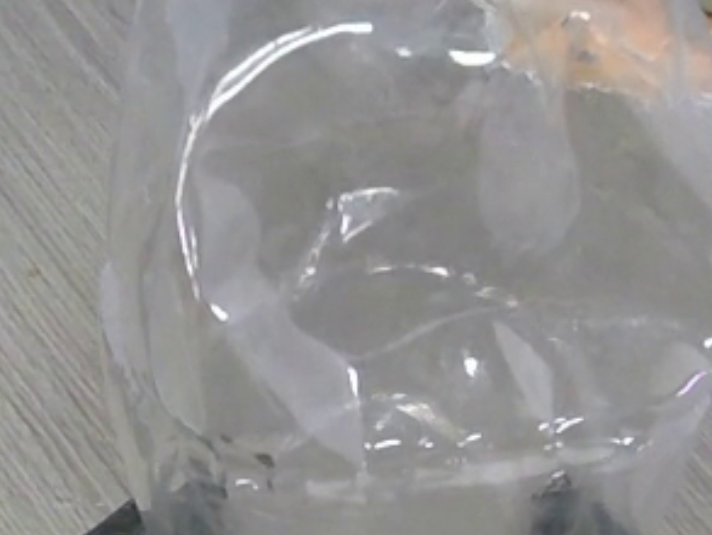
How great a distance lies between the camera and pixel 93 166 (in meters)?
0.397

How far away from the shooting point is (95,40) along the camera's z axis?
1.389 feet

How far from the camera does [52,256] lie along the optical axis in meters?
0.379

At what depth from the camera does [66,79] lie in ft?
1.357

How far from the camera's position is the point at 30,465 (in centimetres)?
34.3

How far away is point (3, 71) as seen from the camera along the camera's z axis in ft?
1.354

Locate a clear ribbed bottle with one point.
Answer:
(424, 356)

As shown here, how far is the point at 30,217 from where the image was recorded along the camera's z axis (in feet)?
1.264

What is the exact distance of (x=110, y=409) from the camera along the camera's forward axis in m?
0.354
